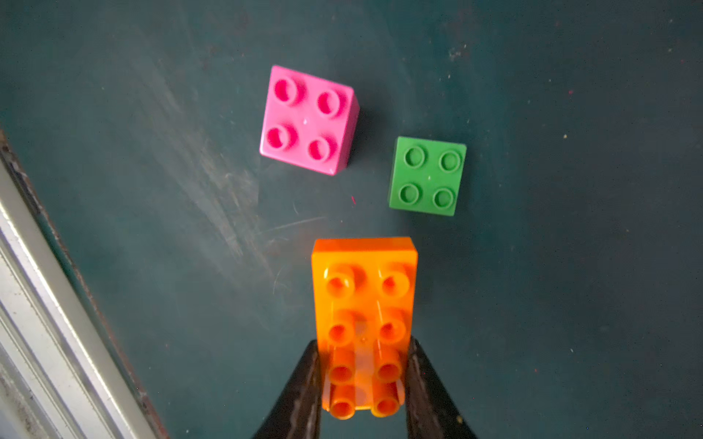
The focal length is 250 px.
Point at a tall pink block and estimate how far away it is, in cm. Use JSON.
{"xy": [311, 115], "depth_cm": 9.6}
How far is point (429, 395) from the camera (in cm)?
6.8
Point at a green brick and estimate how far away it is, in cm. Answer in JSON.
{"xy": [428, 165], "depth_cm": 11.7}
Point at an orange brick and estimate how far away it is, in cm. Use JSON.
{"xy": [364, 271], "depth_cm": 7.7}
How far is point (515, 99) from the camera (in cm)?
13.0
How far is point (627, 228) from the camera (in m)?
0.142
